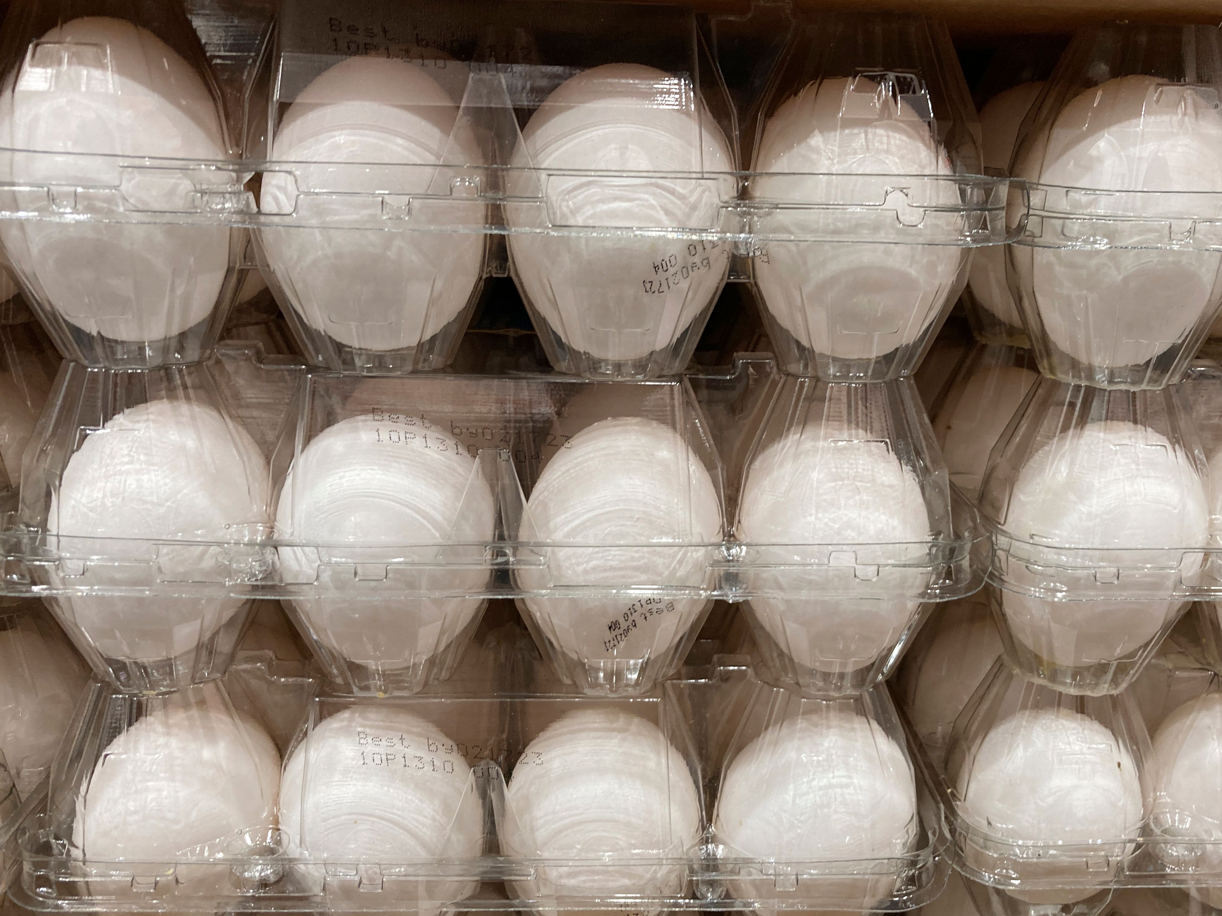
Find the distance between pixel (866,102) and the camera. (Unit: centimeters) 29 centimeters
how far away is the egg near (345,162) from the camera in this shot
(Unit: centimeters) 28 centimeters
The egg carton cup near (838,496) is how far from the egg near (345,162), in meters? 0.12 meters
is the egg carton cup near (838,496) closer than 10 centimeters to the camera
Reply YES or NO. NO
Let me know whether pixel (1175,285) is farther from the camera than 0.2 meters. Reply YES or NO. YES
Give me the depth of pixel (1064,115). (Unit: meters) 0.30 meters
